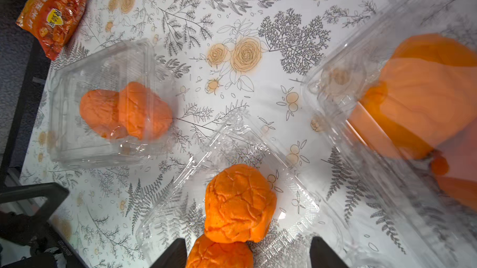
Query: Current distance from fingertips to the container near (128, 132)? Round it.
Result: 20 centimetres
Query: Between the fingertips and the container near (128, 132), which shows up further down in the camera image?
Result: the fingertips
